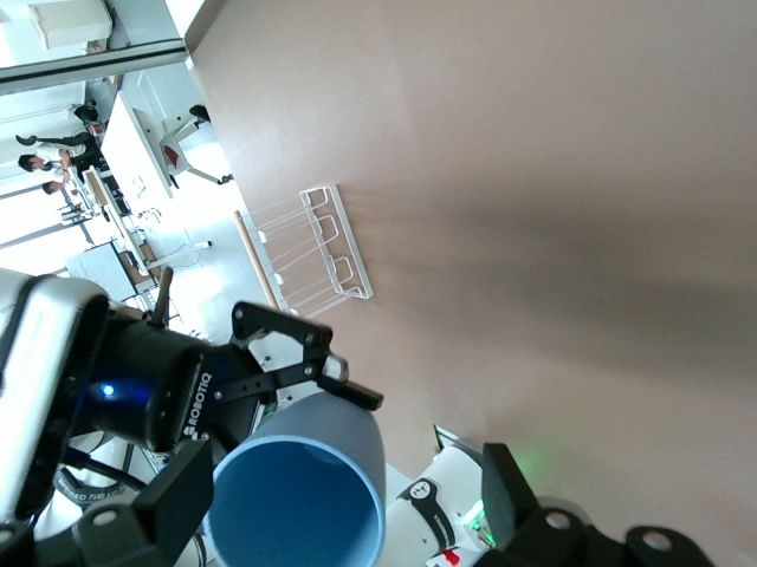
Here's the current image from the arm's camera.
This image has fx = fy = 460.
(1) how far up or down should you move the gripper, in its own frame, to line up on the light-blue cup (millimetres)? Number only. Positive means down.
Solution: 71
(2) Does reaching the light-blue cup mean moving the hand left or right?
Solution: left
(3) How far forward until the jaws are level with the light-blue cup (millimetres)? Number only.
Solution: 94
